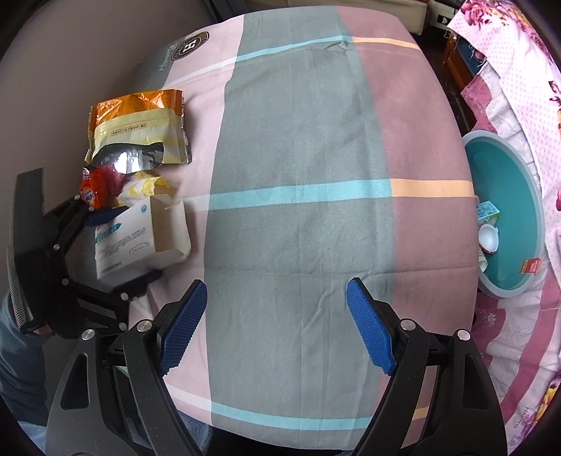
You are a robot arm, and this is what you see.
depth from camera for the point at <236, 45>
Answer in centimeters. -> 23.4 centimeters
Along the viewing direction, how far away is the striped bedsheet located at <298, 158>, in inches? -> 7.0 inches
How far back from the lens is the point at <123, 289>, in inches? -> 6.1 inches
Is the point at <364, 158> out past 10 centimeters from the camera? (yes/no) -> yes
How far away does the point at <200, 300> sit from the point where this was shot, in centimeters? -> 10.4 centimeters
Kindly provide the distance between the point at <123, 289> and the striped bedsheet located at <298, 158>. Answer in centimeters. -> 19.9 centimeters
